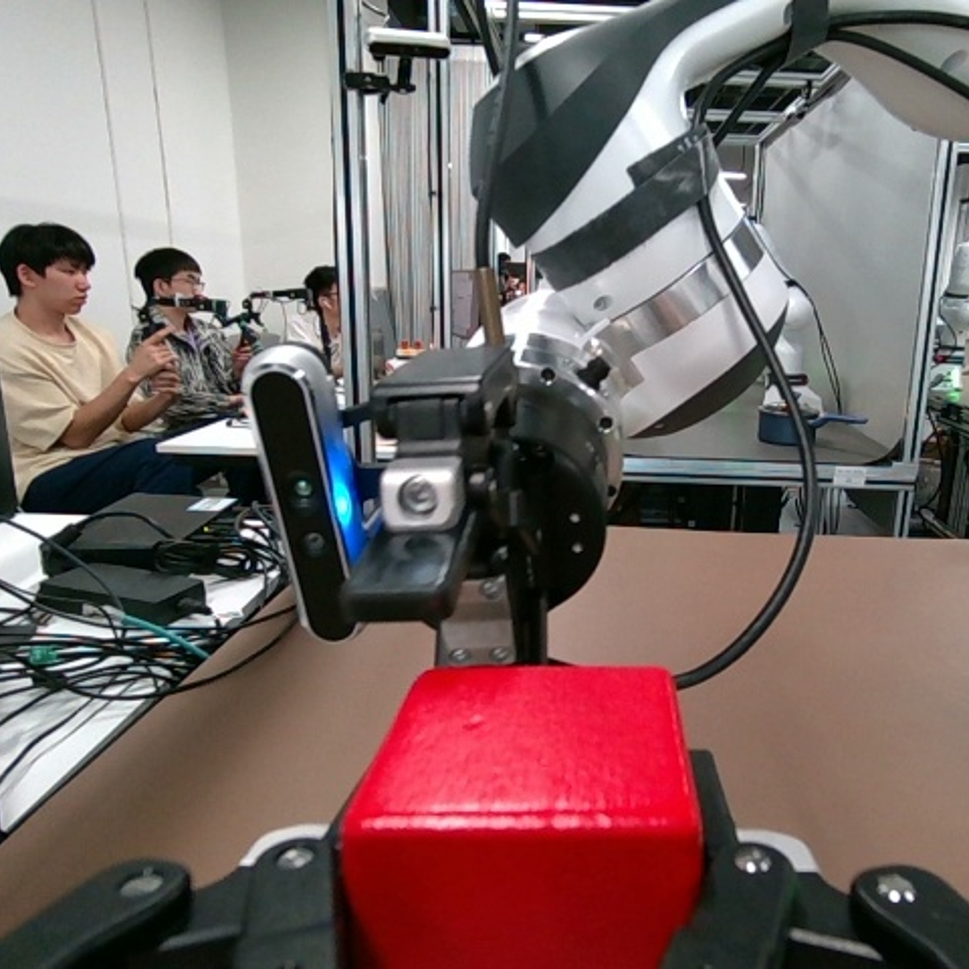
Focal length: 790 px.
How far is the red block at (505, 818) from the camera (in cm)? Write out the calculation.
Physical size ~ 4.7 cm
Endpoints: (344, 818), (699, 818)
Size in the image = 699 - 344 = 355 px
Distance = focal length * physical size / size in the image = 790 * 4.7 / 355 = 10.5 cm
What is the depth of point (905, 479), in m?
1.922
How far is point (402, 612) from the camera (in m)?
0.195
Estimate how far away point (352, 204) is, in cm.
129.7
